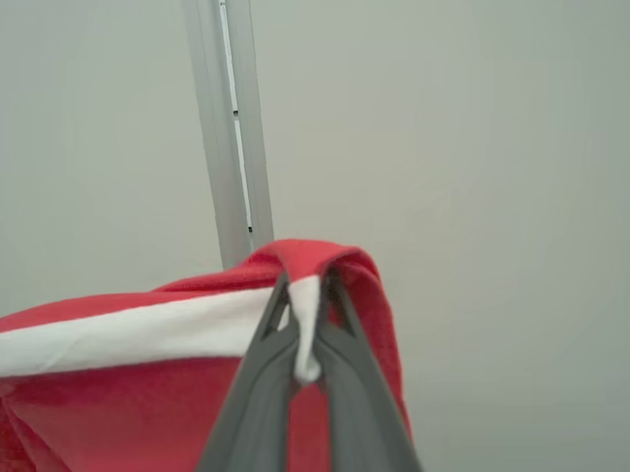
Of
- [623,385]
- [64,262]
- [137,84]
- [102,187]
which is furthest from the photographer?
[64,262]

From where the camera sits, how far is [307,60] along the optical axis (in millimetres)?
429

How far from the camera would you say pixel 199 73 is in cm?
46.9

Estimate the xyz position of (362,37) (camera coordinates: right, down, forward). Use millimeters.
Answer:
(48, -199, 407)

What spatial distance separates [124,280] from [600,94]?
0.617 meters

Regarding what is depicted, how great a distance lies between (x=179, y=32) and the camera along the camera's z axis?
46.1cm

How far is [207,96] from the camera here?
474mm

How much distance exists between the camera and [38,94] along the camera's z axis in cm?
54.3

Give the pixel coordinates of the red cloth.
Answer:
(117, 425)

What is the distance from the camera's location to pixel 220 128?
48.0 centimetres

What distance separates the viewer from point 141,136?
515 millimetres

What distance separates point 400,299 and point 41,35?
0.580 metres

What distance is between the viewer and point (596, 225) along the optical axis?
0.390 meters

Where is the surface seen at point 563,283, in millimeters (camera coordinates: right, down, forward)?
(251, 48, 412)

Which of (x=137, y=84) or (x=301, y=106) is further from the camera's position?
(x=137, y=84)

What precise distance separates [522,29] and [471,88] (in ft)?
0.203

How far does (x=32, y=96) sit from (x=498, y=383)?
0.718 m

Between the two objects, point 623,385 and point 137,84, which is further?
point 137,84
